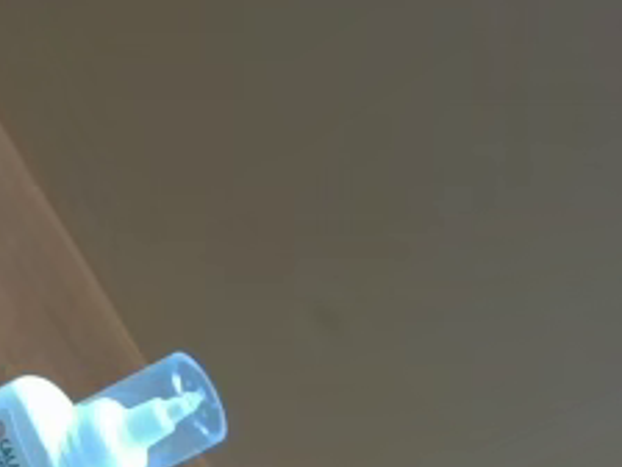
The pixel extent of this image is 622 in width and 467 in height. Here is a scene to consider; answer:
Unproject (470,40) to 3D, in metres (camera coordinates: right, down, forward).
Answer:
(0.090, -0.113, 0.582)

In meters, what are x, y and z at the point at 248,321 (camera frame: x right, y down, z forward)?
(-0.044, 0.060, 0.621)

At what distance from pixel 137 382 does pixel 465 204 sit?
36.9 cm

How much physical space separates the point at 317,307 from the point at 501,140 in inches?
5.99

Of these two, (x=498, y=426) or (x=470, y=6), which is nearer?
(x=470, y=6)

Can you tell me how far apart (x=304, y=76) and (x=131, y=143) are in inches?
4.73

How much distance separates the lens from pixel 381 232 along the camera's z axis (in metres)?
0.60

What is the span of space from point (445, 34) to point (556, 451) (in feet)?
0.91

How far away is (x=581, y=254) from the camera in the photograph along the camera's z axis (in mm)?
599

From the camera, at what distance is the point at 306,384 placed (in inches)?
24.66

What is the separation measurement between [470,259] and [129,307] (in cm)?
22.8

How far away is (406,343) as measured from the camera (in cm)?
61.6

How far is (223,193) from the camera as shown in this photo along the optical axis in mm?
608

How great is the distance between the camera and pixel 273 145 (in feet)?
1.97

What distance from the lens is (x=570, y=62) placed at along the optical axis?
22.85 inches

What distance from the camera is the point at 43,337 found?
0.50 m

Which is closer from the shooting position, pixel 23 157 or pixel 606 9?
pixel 606 9

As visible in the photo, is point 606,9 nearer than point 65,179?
Yes

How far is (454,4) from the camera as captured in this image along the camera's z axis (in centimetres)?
58.0

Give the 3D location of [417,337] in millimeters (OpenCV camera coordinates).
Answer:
(67, 69, 615)

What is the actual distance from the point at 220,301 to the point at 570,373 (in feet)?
0.75
